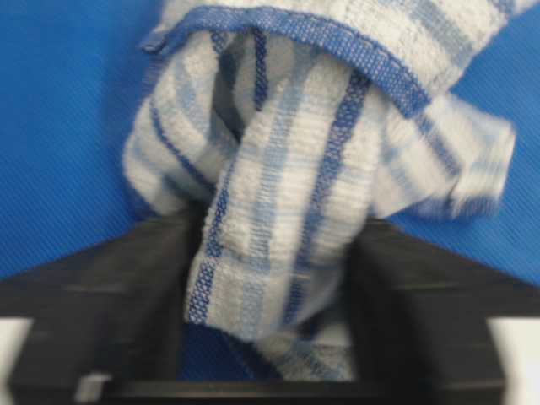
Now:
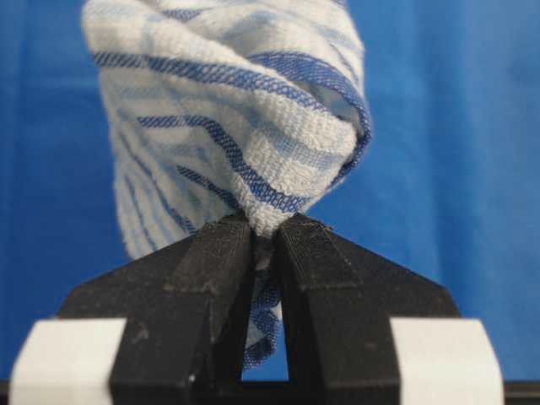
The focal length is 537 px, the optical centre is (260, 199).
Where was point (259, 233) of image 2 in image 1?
moved
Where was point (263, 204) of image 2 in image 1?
moved
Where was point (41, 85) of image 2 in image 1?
out of view
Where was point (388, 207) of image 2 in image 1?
out of view
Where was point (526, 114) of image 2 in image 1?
out of view
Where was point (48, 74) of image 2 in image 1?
out of view
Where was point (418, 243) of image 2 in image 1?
out of view
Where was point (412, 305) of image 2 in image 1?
on the gripper
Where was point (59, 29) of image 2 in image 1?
out of view
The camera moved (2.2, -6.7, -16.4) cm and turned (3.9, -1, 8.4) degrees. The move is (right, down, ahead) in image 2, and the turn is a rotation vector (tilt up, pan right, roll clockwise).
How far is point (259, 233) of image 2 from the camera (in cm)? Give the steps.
In image 1: it moved, so can't triangulate
Estimated depth ≈ 13.2 cm
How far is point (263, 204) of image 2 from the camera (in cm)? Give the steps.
In image 1: it moved, so can't triangulate
Estimated depth ≈ 12.8 cm
